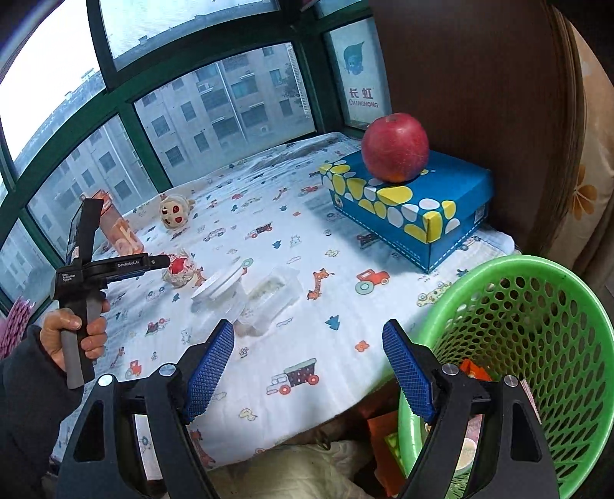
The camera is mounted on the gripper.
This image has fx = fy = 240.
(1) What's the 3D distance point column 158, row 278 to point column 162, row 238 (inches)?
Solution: 6.9in
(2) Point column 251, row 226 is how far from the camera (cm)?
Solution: 44.9cm
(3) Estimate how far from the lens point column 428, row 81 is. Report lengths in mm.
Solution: 237mm
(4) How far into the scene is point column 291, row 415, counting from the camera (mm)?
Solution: 187mm
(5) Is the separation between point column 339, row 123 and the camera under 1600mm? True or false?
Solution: true
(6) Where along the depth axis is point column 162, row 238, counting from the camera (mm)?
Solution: 542mm
